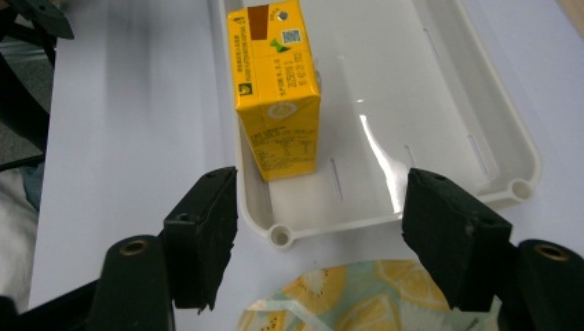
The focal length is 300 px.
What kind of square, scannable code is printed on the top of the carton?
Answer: QR
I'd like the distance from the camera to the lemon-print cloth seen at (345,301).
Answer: 16.3 cm
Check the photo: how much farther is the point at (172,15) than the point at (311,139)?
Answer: 13.0 cm
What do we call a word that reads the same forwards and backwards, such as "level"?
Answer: It is called a palindrome.
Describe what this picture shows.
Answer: A yellow carton stands in a white plastic tray on a pale table, with a fruit-patterned item in front of it and black gripper fingers on either side.
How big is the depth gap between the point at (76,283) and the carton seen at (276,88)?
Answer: 7.5 cm
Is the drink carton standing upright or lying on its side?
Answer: The carton is standing upright.
